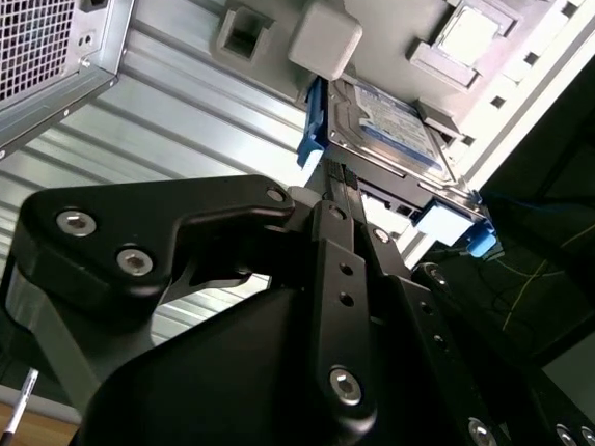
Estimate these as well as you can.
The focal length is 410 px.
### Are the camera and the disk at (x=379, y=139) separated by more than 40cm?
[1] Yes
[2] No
2

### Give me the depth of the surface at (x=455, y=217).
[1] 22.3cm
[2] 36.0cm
1

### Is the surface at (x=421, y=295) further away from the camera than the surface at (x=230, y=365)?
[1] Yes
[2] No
1

